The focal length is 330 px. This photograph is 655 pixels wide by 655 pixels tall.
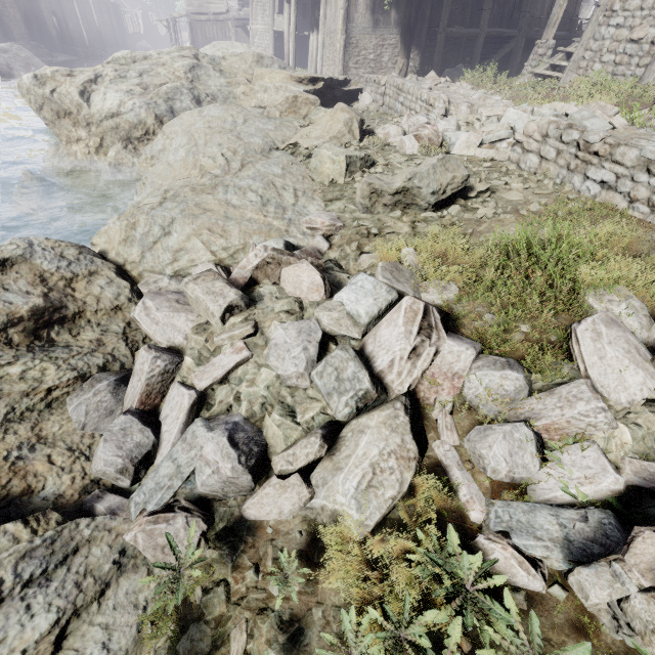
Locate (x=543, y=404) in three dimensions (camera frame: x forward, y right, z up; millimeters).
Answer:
(1889, 1248, -446)

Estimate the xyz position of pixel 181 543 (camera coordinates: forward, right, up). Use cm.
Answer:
(201, -89, -133)

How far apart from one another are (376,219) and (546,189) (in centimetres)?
214

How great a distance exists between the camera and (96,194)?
9164 millimetres

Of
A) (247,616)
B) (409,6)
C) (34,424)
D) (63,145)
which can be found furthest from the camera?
(409,6)

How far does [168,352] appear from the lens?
2.74m

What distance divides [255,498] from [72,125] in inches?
438

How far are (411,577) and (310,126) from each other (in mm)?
7758

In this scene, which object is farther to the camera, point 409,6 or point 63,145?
point 409,6

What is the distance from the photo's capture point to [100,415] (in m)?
2.65

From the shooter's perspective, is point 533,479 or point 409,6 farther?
point 409,6

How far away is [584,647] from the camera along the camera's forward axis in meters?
1.22

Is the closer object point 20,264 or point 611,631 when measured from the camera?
point 611,631

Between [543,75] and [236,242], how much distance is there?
14.7 m

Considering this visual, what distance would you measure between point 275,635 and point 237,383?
1.49 meters

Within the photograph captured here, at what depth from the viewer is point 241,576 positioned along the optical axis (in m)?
1.86

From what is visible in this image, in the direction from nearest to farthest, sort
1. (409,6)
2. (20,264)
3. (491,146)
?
1. (20,264)
2. (491,146)
3. (409,6)

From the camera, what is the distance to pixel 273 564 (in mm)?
1849

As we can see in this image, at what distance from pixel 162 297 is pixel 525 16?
25504mm

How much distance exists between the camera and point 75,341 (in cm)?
311

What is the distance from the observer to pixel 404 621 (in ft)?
4.48

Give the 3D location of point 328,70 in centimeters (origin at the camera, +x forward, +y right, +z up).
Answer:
(2178, 3, 1712)

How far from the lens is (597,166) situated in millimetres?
3686
